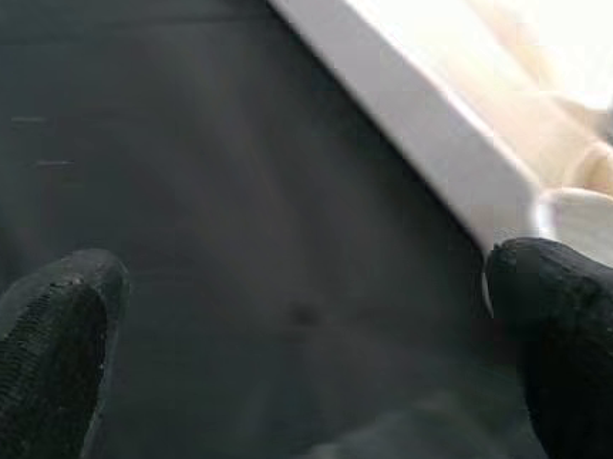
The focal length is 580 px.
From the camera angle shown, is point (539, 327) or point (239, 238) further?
point (239, 238)

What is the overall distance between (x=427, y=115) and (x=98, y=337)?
7.02 inches

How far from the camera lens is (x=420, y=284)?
0.626 feet

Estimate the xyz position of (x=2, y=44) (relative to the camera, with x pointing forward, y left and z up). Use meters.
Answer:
(0.214, 0.118, 0.072)

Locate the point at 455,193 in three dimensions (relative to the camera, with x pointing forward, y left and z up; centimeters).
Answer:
(21.9, -5.5, 1.3)

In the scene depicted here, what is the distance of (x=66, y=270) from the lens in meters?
0.082

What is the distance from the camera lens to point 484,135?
211 millimetres

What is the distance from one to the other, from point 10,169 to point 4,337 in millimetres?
122

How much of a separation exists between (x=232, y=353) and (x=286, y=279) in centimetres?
3.3

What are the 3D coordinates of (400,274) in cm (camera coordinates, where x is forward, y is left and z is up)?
(19.2, -3.0, -1.5)

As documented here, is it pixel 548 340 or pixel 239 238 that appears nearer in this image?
pixel 548 340

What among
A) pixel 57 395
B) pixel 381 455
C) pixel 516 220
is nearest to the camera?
pixel 57 395

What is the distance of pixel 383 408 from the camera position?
0.153 meters

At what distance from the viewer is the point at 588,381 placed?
0.074 m

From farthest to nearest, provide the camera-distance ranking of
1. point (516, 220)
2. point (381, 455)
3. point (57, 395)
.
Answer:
point (516, 220) → point (381, 455) → point (57, 395)

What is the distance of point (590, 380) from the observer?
0.073m

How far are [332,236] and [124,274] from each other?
0.101 m

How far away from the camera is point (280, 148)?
0.723 ft

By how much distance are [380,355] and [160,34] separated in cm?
17.3

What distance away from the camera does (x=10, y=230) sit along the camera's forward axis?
15.6 cm

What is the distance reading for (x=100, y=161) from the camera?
0.612 feet
